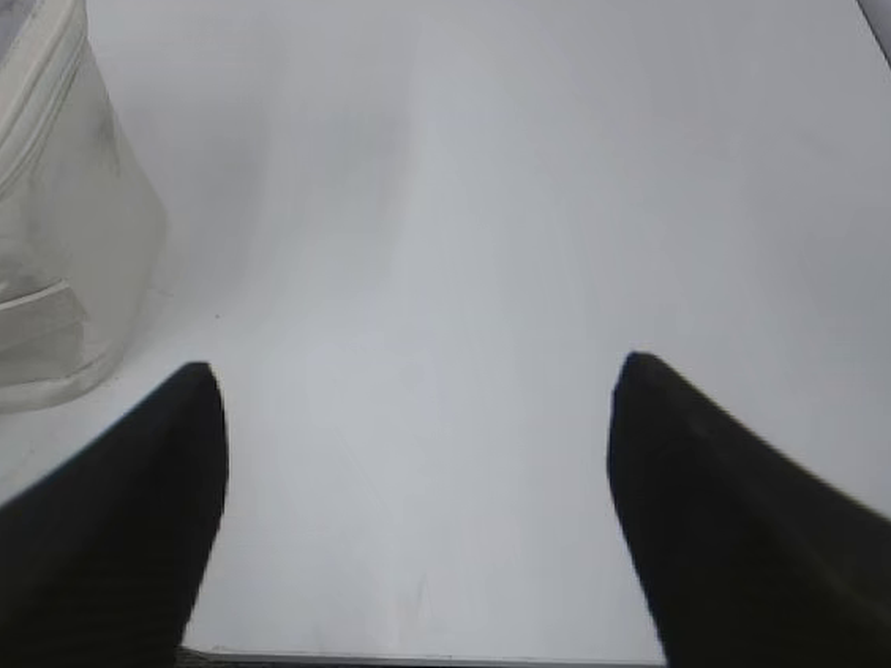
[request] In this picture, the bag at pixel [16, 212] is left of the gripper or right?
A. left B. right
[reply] A
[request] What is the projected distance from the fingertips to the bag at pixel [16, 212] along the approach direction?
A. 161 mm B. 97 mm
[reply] A
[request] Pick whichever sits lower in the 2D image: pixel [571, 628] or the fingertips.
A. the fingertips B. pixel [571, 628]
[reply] B
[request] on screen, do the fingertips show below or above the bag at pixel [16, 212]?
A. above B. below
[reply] B
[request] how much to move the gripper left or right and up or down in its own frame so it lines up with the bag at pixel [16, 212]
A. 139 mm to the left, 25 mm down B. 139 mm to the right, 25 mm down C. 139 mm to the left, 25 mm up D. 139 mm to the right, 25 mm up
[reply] A
